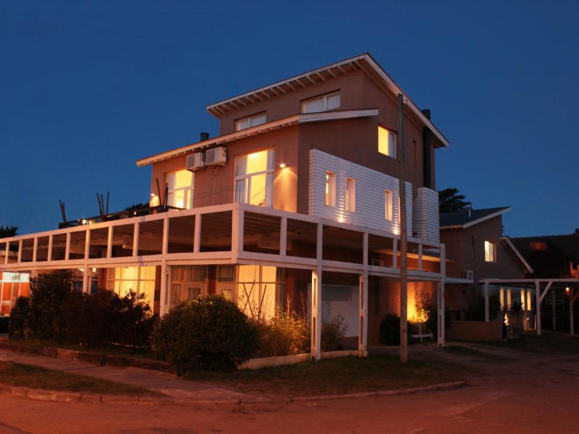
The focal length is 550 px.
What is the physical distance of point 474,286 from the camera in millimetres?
27489

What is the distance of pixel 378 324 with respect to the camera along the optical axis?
21.0 m

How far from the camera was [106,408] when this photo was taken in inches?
364

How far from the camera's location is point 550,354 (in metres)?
21.2

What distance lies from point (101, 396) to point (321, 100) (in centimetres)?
1523

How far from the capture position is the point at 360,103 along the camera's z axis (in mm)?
20639

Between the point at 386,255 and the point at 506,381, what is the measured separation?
8.97 meters

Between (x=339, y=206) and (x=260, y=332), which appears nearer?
(x=260, y=332)

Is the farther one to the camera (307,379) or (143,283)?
(143,283)

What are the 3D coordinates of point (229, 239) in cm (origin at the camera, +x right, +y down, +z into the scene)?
(-211, 80, 1944)

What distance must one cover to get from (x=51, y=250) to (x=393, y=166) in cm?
1310

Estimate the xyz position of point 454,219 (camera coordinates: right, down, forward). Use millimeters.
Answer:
(8679, 131, 29055)

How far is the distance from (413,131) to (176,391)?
56.1 feet

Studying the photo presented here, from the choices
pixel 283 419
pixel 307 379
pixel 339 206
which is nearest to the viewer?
pixel 283 419

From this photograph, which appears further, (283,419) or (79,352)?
(79,352)

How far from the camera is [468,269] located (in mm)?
27117

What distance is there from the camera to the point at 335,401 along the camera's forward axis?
10214 millimetres

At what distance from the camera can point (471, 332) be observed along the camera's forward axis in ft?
79.1

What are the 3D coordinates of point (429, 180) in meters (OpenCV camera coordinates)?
(6.17, -1.59, 24.29)

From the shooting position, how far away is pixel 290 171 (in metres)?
17.7

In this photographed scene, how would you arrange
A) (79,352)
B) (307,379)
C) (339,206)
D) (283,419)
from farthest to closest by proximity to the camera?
(339,206) > (79,352) > (307,379) > (283,419)

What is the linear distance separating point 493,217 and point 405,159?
31.0ft

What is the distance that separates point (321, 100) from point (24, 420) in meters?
16.6
